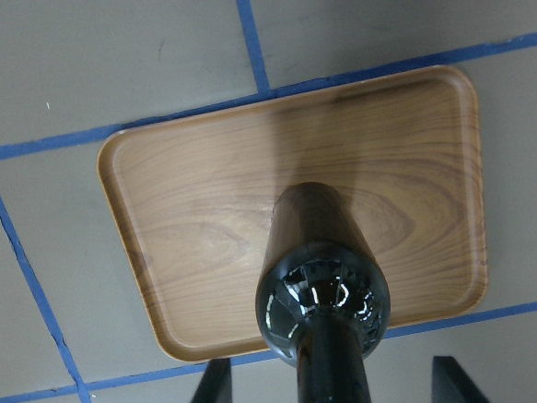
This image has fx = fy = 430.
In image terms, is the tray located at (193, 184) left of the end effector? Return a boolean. True
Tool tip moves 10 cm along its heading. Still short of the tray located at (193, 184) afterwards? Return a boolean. True
